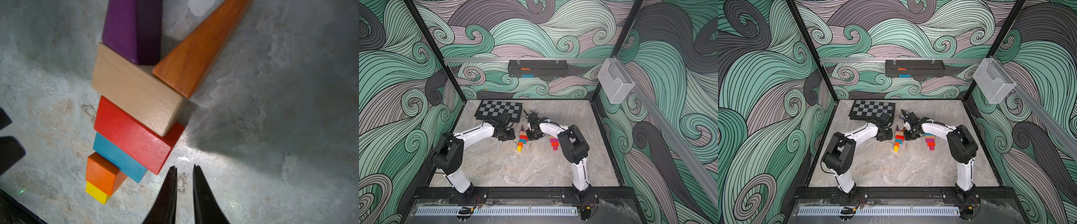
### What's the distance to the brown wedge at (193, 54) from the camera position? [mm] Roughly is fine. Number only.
65

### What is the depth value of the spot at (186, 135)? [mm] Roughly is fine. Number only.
105

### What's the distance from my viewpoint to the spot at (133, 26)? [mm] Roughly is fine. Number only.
66

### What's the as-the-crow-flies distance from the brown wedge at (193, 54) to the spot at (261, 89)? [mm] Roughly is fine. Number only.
51

